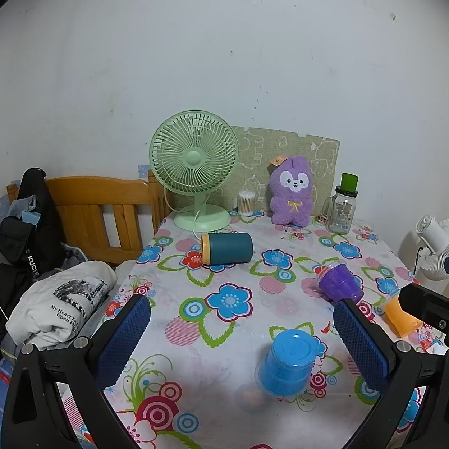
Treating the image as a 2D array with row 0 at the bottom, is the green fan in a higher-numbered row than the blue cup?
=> yes
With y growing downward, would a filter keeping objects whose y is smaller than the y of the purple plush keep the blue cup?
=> no
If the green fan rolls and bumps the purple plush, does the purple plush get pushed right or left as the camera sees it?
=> right
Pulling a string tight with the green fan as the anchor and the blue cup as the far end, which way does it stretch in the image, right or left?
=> right
